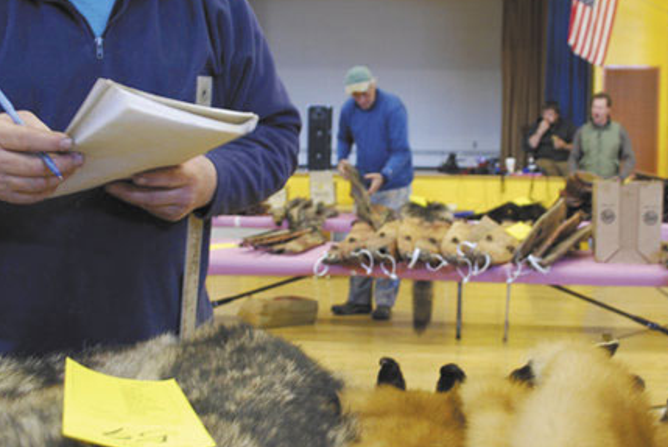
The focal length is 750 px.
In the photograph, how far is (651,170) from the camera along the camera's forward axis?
9251mm

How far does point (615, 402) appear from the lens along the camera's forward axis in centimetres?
75

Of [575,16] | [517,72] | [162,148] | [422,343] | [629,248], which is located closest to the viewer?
[162,148]

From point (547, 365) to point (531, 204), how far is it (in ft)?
16.0

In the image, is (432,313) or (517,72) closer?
(432,313)

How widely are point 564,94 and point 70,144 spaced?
10.0 metres

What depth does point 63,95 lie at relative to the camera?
1086 mm

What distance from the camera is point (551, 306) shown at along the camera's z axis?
5.78 meters

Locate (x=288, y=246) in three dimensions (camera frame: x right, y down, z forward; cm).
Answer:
(-22, 11, 368)

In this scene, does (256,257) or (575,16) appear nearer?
(256,257)

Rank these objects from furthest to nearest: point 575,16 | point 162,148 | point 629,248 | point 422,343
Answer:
1. point 575,16
2. point 422,343
3. point 629,248
4. point 162,148

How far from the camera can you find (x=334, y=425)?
0.85 metres

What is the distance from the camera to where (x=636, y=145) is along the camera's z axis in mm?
9086

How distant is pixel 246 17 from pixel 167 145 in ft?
1.42

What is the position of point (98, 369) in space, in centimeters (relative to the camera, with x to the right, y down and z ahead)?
(-26, 16, 86)

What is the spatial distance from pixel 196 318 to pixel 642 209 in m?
2.54

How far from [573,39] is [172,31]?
782cm

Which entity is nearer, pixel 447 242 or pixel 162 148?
pixel 162 148

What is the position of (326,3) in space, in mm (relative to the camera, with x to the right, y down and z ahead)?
(-156, -4739, 15942)

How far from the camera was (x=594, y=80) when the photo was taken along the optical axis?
9286mm

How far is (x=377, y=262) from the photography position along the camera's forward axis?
134 inches

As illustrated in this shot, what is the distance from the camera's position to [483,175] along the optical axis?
8.72 meters

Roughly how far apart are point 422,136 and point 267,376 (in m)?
15.5
